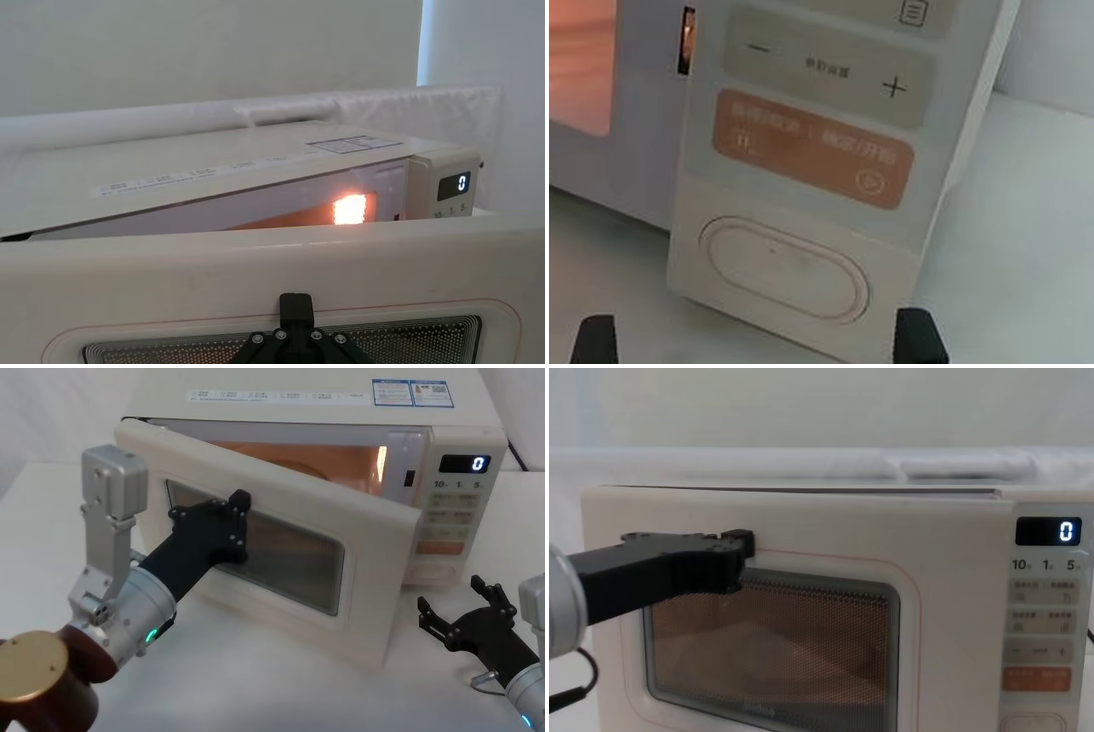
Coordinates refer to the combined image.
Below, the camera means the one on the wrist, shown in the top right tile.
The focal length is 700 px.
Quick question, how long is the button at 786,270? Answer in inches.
Roughly 2.2 inches at its longest.
